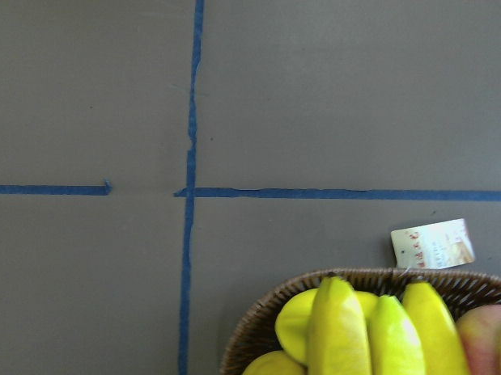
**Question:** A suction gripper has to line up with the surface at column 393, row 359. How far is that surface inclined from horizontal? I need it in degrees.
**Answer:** approx. 20 degrees

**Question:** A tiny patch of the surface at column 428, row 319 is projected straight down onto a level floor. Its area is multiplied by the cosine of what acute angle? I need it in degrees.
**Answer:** approx. 28 degrees

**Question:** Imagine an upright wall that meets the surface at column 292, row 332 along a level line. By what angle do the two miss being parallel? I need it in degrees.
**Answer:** approx. 58 degrees

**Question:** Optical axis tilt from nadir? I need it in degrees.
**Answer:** approx. 10 degrees

